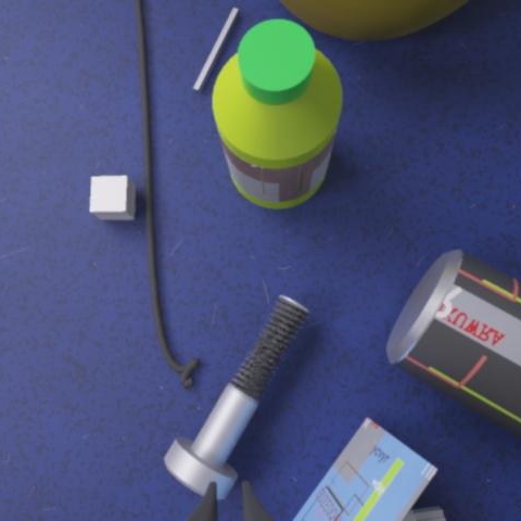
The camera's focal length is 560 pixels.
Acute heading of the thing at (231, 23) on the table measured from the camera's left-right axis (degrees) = 65
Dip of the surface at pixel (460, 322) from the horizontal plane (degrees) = 9
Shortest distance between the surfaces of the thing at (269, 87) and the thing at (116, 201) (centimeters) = 5.9
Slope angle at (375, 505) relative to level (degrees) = 78
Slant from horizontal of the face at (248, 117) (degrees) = 56
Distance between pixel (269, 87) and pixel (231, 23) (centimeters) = 15.9
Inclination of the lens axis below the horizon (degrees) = 80
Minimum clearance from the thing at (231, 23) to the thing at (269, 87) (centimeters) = 3.6
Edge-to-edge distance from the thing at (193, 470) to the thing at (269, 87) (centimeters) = 5.3
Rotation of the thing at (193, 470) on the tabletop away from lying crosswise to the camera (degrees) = 60
